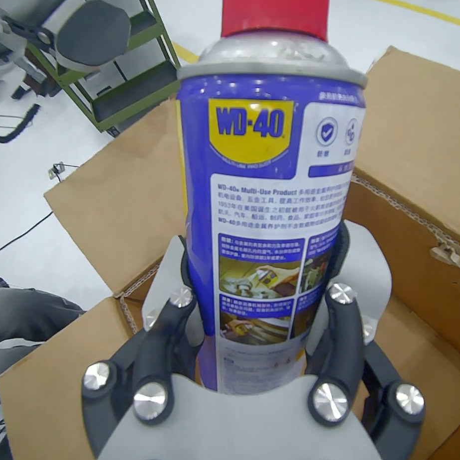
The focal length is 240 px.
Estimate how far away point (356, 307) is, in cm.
7.9
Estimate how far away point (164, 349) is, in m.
0.073
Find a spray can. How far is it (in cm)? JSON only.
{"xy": [271, 105], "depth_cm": 5.7}
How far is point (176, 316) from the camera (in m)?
0.085
